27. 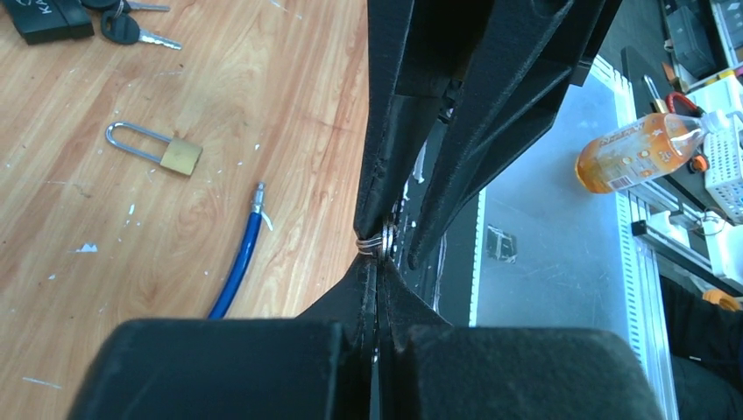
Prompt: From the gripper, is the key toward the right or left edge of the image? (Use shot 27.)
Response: Left

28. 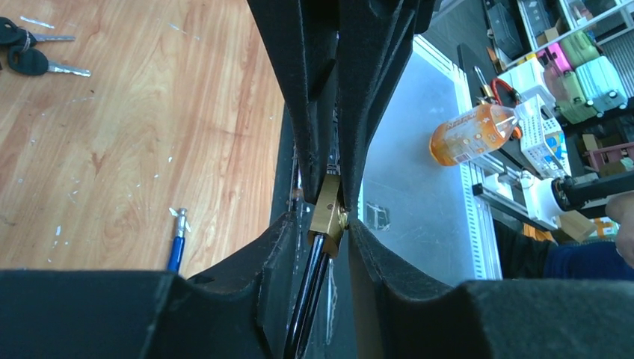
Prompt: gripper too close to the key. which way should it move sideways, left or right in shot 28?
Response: Right

